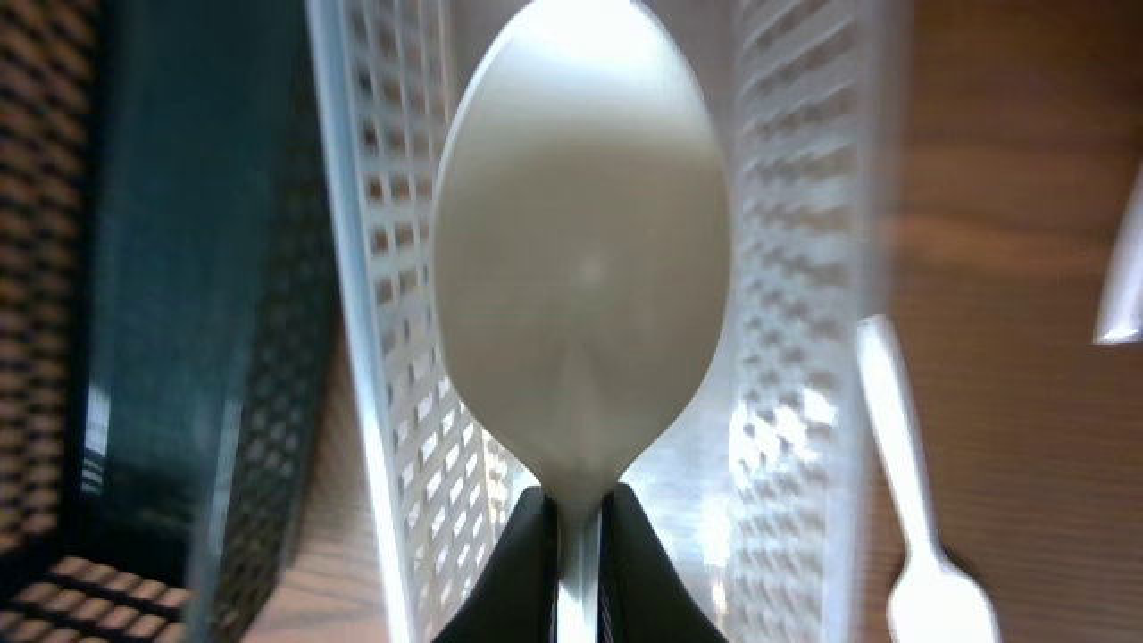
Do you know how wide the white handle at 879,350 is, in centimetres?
1.7 cm.
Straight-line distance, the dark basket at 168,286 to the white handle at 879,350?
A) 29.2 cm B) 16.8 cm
A
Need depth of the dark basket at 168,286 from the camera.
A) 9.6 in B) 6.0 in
A
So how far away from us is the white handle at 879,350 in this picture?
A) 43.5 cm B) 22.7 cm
B
